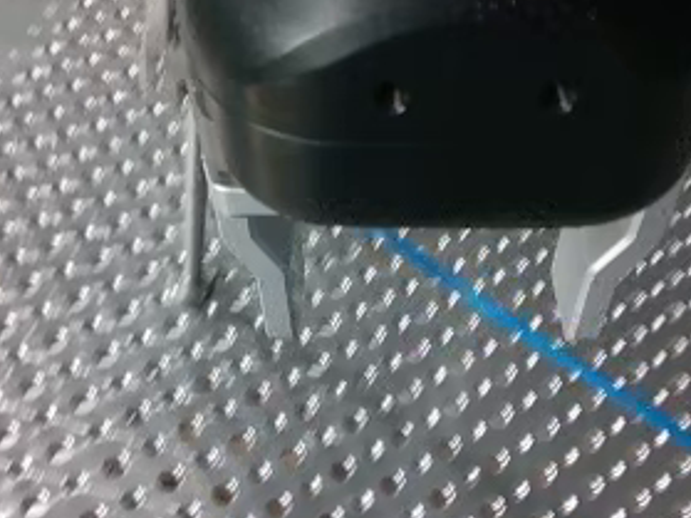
**Length of the straight line joining the post at (196,231) and the spot at (595,417)? (in centimeters) No need to be exact.**
18 cm

**Do you think the spot at (107,97) or the spot at (256,400) is closer to the camera?**
the spot at (256,400)

**Less than 20 cm from the camera: is that where the post at (196,231) is? True or false?**
false

**The spot at (553,487) is how far from the camera? (in centimeters) No need to be exact.**
30 cm

